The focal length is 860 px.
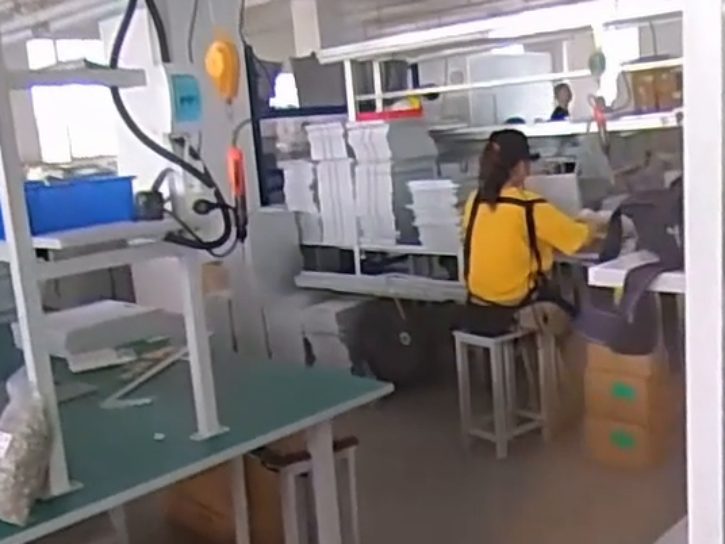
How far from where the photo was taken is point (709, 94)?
63.5cm

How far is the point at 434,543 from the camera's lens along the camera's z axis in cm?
250.3

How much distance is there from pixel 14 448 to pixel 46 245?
33.0 centimetres

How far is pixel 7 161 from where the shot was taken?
1341 millimetres

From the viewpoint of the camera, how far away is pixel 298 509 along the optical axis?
2214 mm

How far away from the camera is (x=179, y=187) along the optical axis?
1.562 m

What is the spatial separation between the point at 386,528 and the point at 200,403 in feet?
3.309

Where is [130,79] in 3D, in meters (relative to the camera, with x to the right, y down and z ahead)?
(-0.408, -0.339, 1.521)

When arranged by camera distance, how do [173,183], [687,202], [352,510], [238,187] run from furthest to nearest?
1. [352,510]
2. [238,187]
3. [173,183]
4. [687,202]

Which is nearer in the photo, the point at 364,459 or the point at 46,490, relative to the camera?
the point at 46,490

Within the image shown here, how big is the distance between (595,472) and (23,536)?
5.836 feet

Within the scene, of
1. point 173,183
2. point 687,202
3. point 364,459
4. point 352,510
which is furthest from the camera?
point 364,459

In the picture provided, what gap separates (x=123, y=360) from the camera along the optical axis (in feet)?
7.166

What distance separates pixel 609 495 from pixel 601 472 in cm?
7.3

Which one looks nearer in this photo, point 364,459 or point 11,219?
point 11,219

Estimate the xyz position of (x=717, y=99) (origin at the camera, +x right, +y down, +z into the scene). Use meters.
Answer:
(0.267, -0.130, 0.634)

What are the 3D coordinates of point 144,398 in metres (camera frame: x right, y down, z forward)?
(-0.494, 0.286, 1.954)

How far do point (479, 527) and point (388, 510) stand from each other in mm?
303

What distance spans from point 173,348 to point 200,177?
2.792ft

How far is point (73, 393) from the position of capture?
1.970 metres

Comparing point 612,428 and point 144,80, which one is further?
point 612,428

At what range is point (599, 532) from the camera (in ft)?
8.471

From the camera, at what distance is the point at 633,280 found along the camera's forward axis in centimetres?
74.8
